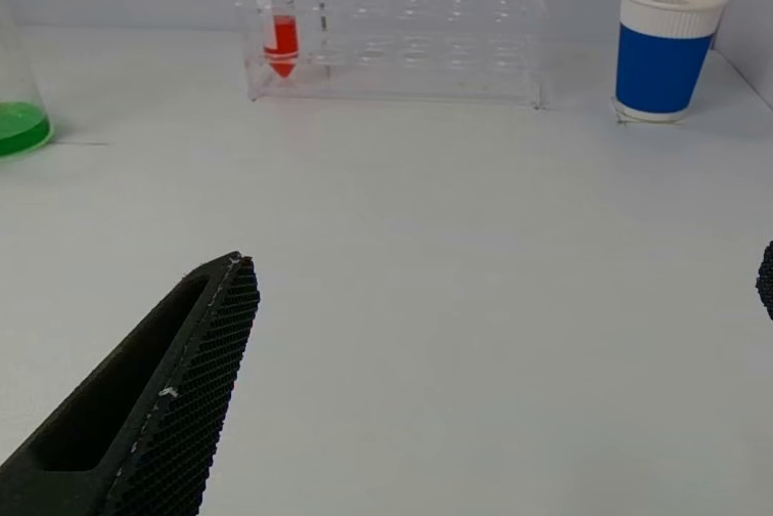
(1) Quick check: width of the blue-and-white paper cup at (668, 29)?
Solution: 0.063 meters
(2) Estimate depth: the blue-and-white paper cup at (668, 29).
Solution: 0.468 meters
